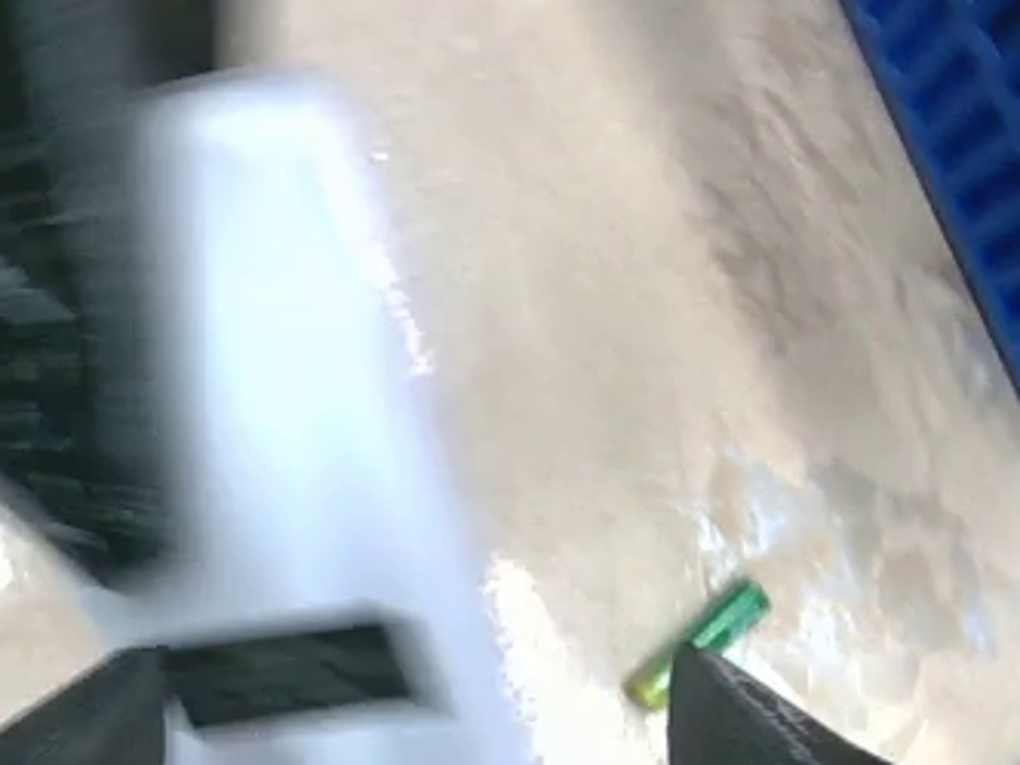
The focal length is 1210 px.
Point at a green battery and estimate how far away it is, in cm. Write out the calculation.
Location: (732, 615)
Endpoints: (635, 703), (759, 588)
Size in pixels = √((759 − 635)² + (703 − 588)²) = 169 px
Physical size ≈ 4.4 cm
Distance = focal length × physical size ÷ size in pixels = 1210 × 4.4 ÷ 169 = 31.5 cm
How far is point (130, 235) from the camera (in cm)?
11.8
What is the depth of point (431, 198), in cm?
32.6
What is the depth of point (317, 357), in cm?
13.2
